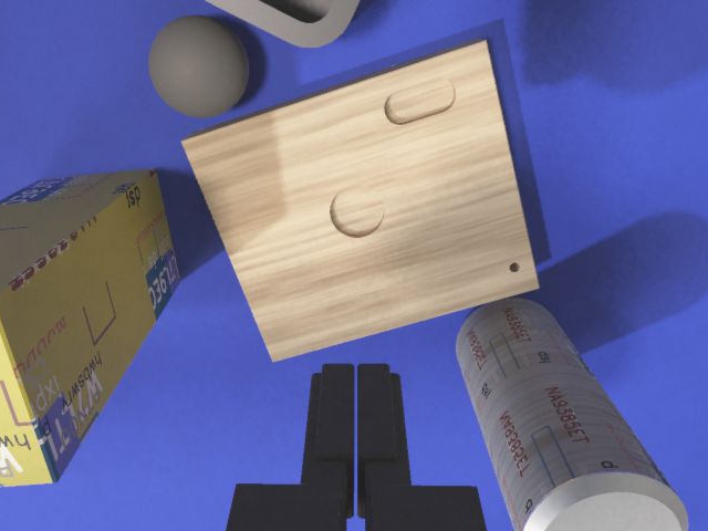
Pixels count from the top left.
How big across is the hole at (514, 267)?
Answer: around 0.5 centimeters
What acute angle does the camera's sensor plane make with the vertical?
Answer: around 68°
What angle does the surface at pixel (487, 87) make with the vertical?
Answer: around 90°
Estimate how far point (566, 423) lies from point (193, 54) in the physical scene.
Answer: around 19.0 centimeters
